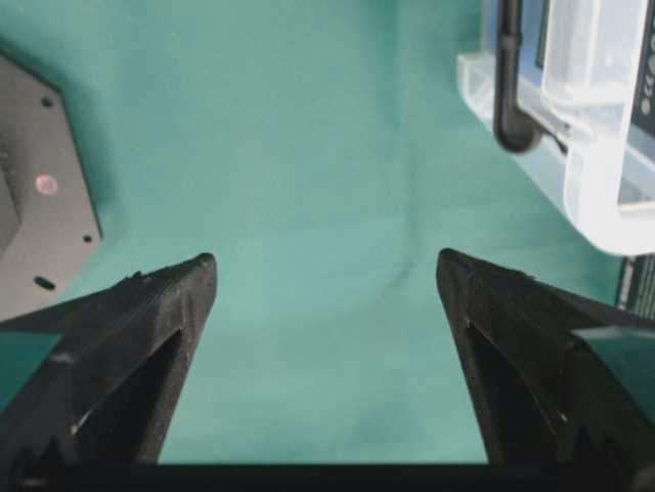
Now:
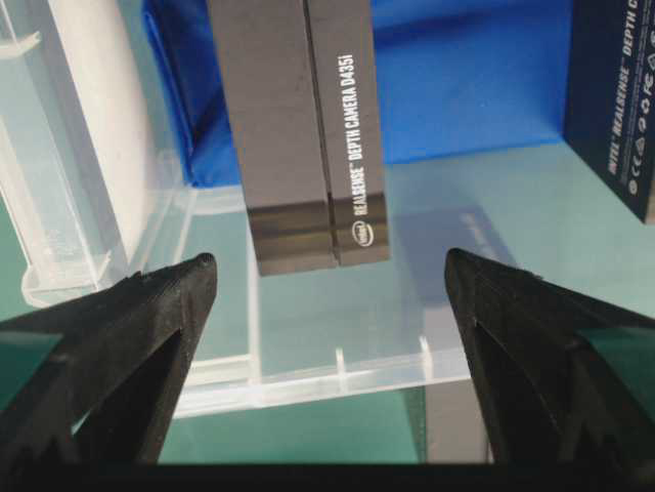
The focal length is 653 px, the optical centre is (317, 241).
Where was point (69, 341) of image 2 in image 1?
on the gripper
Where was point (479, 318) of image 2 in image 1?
on the gripper
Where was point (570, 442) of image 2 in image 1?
on the gripper
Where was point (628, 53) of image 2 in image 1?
out of view
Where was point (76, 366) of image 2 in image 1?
on the gripper
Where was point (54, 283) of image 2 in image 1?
[594, 100]
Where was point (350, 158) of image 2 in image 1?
out of view
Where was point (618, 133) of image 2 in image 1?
out of view
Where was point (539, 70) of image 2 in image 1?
out of view
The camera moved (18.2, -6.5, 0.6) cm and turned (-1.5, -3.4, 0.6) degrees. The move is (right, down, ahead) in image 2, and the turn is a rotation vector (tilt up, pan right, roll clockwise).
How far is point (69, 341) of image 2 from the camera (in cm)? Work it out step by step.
Match in image 1: it moves with the camera, so can't triangulate
Depth ≈ 10.4 cm
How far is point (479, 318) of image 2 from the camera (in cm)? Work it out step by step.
Match in image 1: it moves with the camera, so can't triangulate
Depth ≈ 14.6 cm
